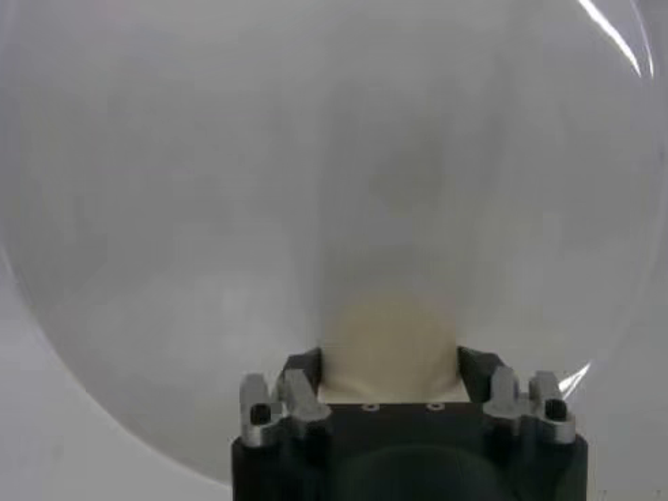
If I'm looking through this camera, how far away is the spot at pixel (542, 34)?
8.7 in
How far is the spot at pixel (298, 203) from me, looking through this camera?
8.8 in
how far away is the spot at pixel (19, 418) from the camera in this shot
8.8 in
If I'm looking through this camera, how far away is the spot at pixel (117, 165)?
8.1 in
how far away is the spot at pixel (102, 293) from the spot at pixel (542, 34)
9.7 in
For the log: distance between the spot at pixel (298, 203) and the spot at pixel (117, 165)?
3.2 in
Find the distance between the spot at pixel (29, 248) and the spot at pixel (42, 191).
1.0 in
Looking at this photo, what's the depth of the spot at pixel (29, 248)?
7.8 in
